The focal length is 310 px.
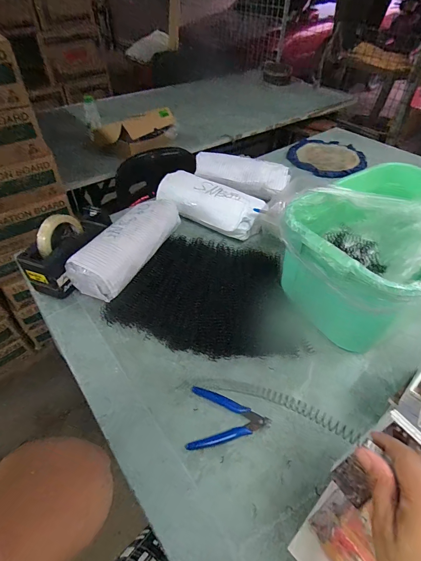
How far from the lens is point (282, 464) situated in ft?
1.34

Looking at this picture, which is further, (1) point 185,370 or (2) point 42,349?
(2) point 42,349

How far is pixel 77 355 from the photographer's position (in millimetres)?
541

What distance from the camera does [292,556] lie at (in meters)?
0.35

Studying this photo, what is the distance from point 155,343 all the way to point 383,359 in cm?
38.9

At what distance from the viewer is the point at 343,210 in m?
0.64

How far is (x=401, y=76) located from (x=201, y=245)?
2355 mm

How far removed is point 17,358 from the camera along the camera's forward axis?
145.8 centimetres

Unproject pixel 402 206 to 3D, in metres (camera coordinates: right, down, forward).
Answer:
(0.334, -0.129, 0.532)

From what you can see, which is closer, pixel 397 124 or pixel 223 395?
pixel 223 395

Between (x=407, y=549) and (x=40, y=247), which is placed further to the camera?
(x=40, y=247)

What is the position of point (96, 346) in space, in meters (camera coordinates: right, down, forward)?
(-0.206, 0.119, 0.551)

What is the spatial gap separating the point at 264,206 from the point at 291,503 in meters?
0.57

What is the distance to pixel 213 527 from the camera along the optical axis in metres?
0.37

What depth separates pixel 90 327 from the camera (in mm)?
570

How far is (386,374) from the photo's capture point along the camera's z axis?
49.4 centimetres

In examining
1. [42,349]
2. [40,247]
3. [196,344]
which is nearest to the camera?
[196,344]

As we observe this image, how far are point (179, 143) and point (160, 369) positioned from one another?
4.226 feet

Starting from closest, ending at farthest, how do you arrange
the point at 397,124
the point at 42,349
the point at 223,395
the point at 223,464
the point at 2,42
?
the point at 223,464 < the point at 223,395 < the point at 2,42 < the point at 42,349 < the point at 397,124

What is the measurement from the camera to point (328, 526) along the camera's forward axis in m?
0.35

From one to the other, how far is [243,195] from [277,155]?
434 millimetres

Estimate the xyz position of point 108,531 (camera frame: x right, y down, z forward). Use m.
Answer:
(-0.172, 0.423, 0.516)

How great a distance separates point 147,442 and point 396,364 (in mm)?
413
